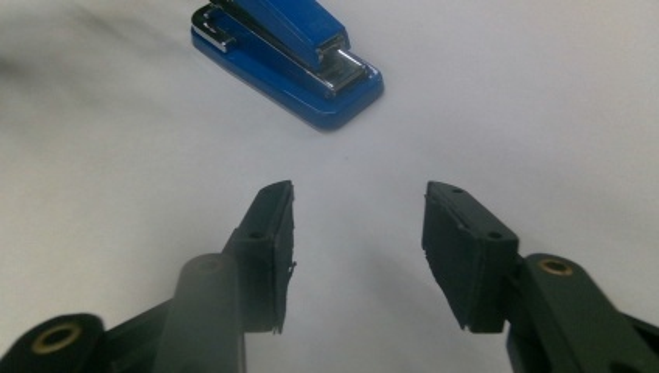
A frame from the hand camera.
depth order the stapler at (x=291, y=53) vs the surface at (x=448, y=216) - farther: stapler at (x=291, y=53)
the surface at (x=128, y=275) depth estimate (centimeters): 14
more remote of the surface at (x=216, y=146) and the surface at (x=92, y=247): surface at (x=216, y=146)
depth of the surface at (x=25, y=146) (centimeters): 18
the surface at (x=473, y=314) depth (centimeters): 7
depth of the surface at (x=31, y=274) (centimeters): 14
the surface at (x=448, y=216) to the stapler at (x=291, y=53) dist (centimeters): 13
